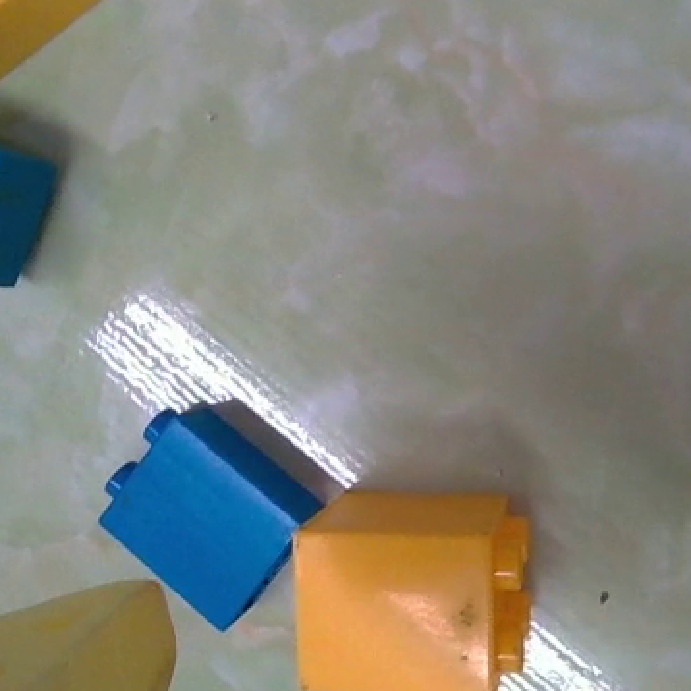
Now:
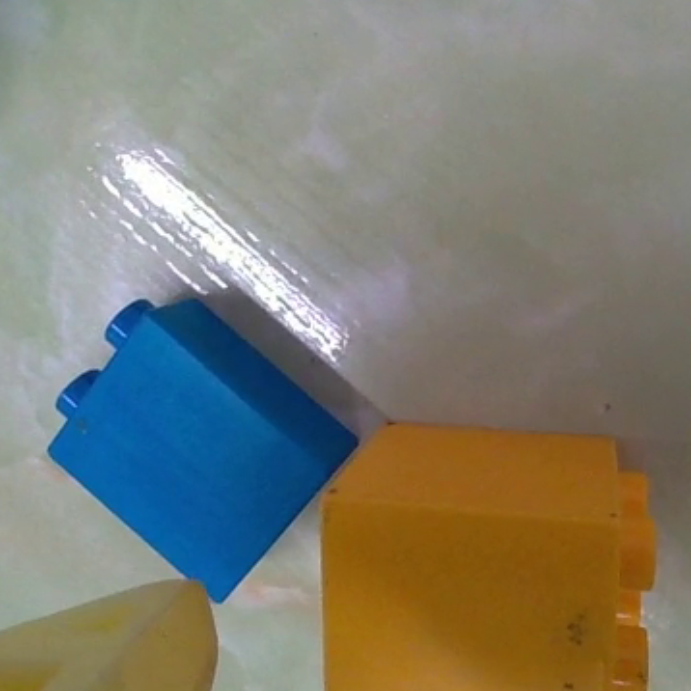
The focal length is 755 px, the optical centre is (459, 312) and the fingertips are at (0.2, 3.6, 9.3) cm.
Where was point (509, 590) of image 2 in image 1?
[421, 589]
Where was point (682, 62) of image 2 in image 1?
[532, 235]
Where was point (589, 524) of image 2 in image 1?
[472, 536]
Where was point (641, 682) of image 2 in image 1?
[518, 656]
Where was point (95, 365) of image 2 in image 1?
[132, 459]
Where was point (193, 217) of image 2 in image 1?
[207, 349]
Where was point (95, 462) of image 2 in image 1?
[133, 526]
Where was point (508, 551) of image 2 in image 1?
[419, 560]
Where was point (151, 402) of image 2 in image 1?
[176, 480]
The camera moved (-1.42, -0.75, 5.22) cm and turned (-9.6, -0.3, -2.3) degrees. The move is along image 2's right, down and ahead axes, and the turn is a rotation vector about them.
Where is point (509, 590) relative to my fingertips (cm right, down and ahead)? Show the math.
Same point in image 1: (421, 589)
Lens distortion: small
With the camera's turn undone = (421, 589) rotated by (9.6, 0.3, 2.3) degrees = (418, 451)
Shift in y = 451 - 590 = -139 px
Pixels from centre = 451 - 312 = 139 px
Depth = (focal length * move down - pixels from centre * move ahead) / shift = (755 * (-0.75) - 139 * 5.22) / (-139) = (-566.25 - 725.58) / (-139) = -1291.83 / (-139) = 9.3 cm
Right of the camera = (x - centre x) * depth / focal length = (509 - 459) * 9.3 / 755 = 0.6 cm
Down from the camera = (y - centre y) * depth / focal length = (590 - 312) * 9.3 / 755 = 3.4 cm
Offset = (right, down, depth) - fingertips = (0.6, 3.4, 9.3) - (0.2, 3.6, 9.3) = (0.4, -0.2, 0.0) cm
Is that point where the fingertips would close? yes
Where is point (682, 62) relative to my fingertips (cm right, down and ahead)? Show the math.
Same point in image 1: (532, 235)
Lens distortion: small
With the camera's turn undone = (532, 235) rotated by (9.6, 0.3, 2.3) degrees = (544, 107)
Shift in x = 544 - 682 = -138 px
Pixels from centre = 544 - 459 = 85 px
Depth = (focal length * move right - pixels from centre * move ahead) / shift = (755 * (-1.42) - 85 * 5.22) / (-138) = (-1072.1 - 443.7) / (-138) = -1515.8 / (-138) = 11.0 cm
Right of the camera = (x - centre x) * depth / focal length = (682 - 459) * 11.0 / 755 = 3.2 cm
Down from the camera = (y - centre y) * depth / focal length = (62 - 312) * 11.0 / 755 = -3.6 cm
Offset = (right, down, depth) - fingertips = (3.2, -3.6, 11.0) - (0.2, 3.6, 9.3) = (3.0, -7.2, 1.7) cm
Is that point where the fingertips would close? no
